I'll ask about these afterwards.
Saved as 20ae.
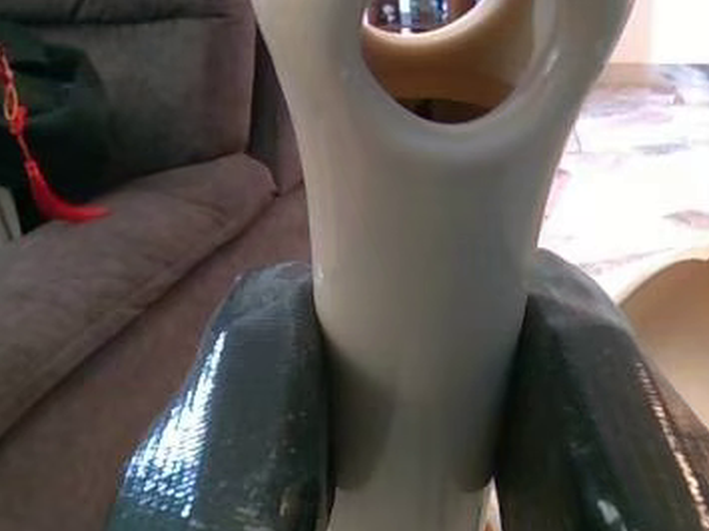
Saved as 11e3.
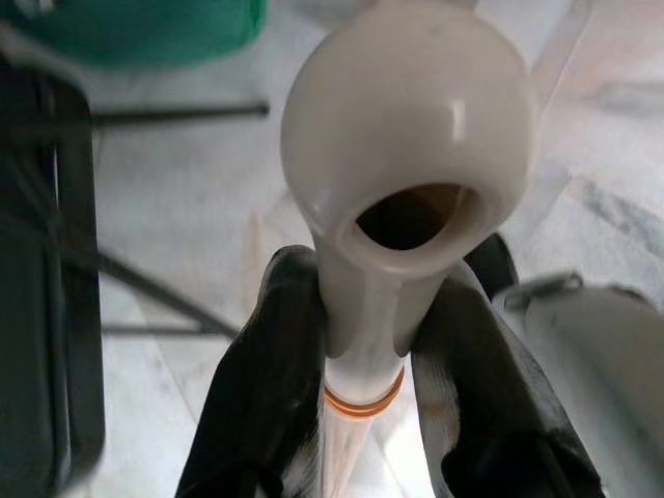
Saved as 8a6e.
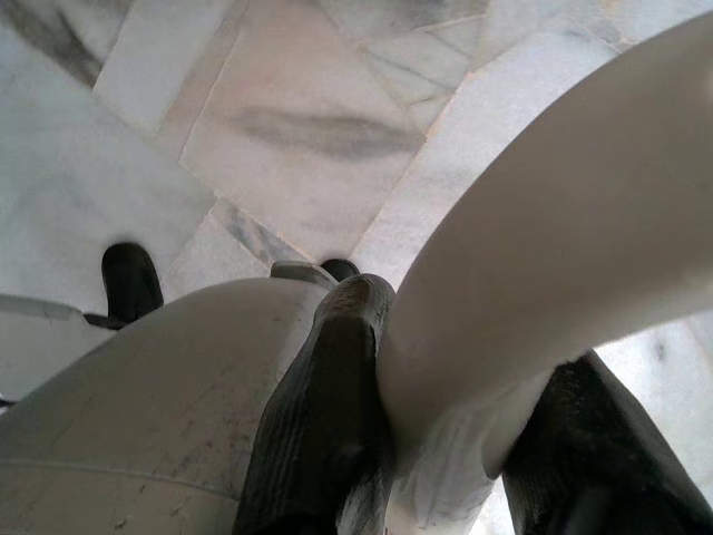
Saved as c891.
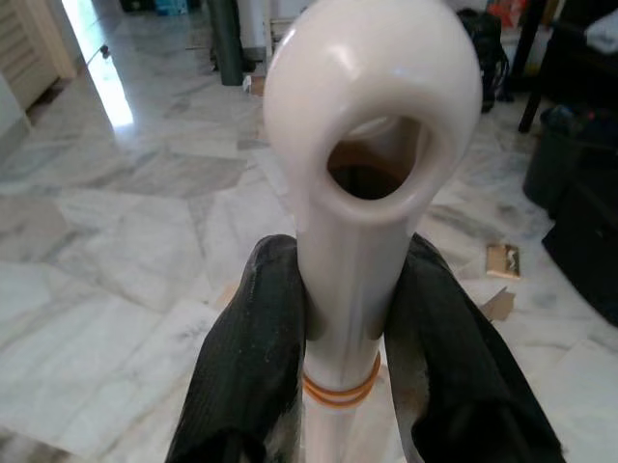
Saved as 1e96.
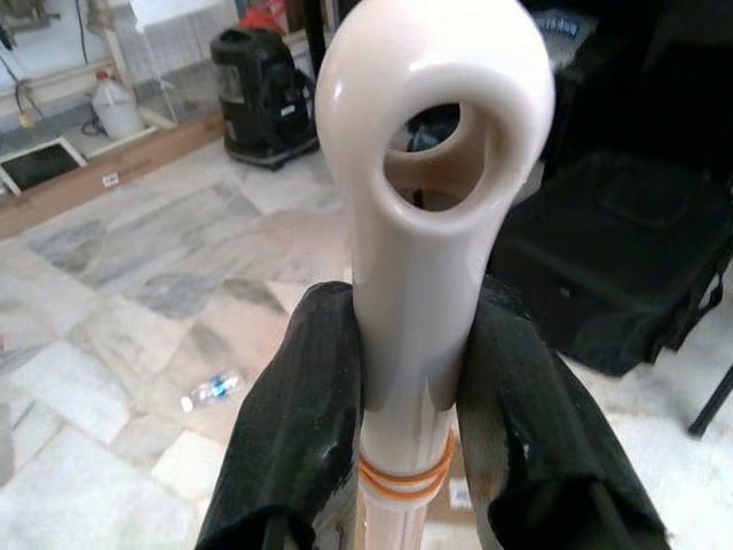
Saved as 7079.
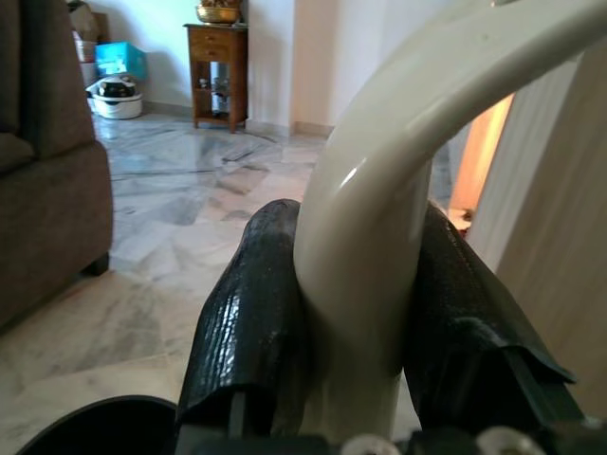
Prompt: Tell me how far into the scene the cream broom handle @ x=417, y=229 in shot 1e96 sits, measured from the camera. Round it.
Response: 6 cm

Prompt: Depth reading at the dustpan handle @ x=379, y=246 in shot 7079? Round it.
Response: 6 cm

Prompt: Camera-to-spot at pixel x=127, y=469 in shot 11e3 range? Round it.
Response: 97 cm

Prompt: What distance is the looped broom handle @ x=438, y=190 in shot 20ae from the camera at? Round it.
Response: 6 cm

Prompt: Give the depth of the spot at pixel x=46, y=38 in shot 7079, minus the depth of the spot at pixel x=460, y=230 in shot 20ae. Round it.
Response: 82 cm

